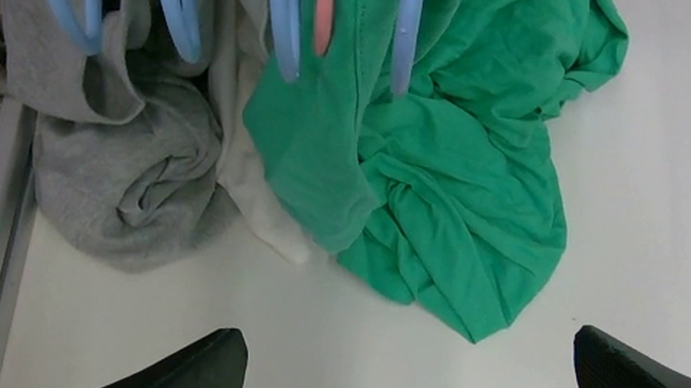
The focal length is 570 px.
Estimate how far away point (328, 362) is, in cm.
38.3
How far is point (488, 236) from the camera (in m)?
0.392
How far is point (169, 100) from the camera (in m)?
0.343
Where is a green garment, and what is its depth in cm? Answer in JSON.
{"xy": [430, 191], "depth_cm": 39.0}
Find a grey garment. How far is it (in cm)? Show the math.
Pixel: (129, 191)
Edge pixels: (44, 213), (220, 142)
Size in pixels = √((220 - 44)² + (213 - 142)²) = 190 px
True size ≈ 11.9 cm
Depth = focal length × true size / size in pixels = 570 × 11.9 / 190 = 35.7 cm
